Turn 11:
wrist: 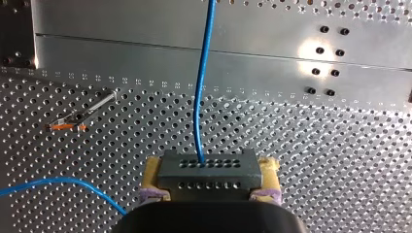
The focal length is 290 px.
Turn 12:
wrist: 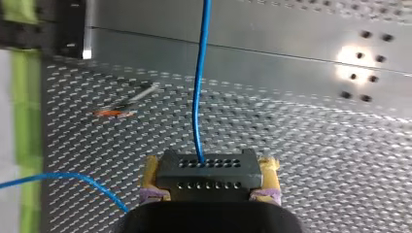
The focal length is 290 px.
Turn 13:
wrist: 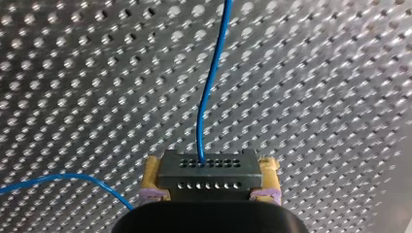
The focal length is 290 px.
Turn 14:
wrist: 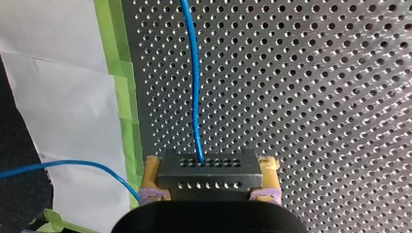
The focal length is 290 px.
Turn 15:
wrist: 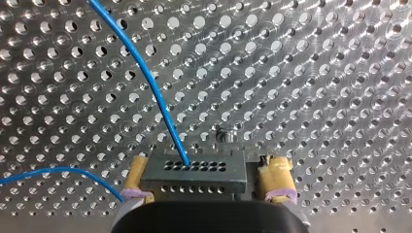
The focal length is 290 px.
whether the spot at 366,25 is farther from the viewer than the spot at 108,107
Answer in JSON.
{"result": false}

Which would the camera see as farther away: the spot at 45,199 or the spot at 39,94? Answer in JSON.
{"result": "spot at 45,199"}

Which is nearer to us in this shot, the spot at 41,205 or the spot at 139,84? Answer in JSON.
{"result": "spot at 139,84"}

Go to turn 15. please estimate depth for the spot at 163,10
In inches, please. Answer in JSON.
{"result_in": 8.8}

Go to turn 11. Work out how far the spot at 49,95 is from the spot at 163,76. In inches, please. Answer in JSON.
{"result_in": 7.0}

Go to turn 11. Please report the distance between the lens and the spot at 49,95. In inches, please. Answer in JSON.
{"result_in": 17.8}

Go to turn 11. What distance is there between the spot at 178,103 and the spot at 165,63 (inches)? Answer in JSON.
{"result_in": 2.5}

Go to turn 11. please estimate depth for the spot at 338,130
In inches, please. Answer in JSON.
{"result_in": 18.7}

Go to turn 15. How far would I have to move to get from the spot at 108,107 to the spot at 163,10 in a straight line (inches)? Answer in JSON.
{"result_in": 3.8}

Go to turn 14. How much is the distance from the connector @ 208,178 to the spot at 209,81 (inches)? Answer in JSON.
{"result_in": 13.7}

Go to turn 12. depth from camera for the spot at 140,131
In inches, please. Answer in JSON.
{"result_in": 19.9}

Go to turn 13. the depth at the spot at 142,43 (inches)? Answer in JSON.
{"result_in": 10.1}

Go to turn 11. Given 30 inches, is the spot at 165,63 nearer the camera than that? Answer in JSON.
{"result": true}

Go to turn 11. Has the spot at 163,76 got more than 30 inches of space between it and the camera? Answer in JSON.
{"result": false}

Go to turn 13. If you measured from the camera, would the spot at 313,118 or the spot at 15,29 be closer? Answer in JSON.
{"result": "spot at 15,29"}

